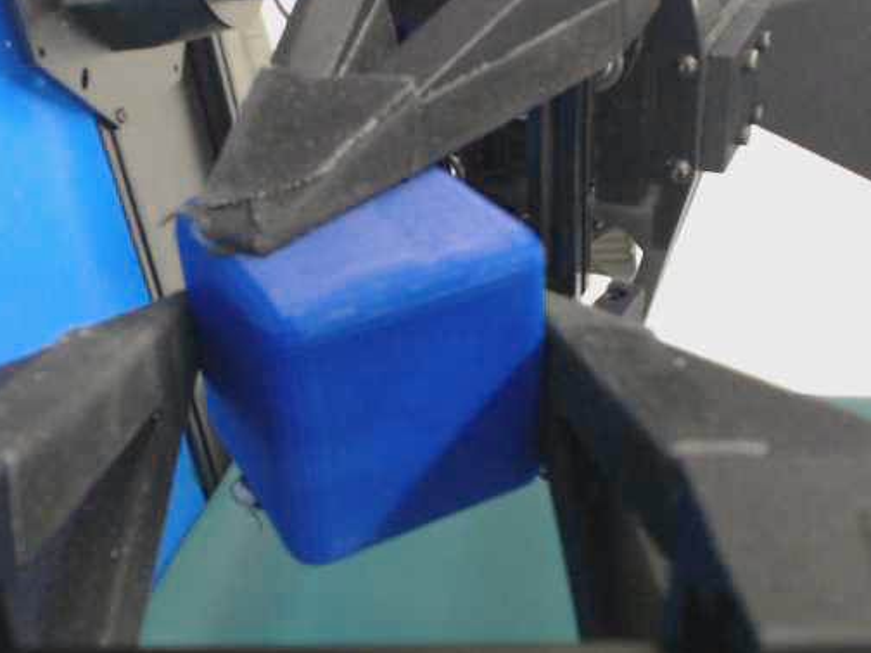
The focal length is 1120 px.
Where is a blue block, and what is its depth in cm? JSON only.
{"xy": [370, 348], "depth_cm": 12.2}
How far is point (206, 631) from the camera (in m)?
0.645
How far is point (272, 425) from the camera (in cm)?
12.5
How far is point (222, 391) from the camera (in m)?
0.144
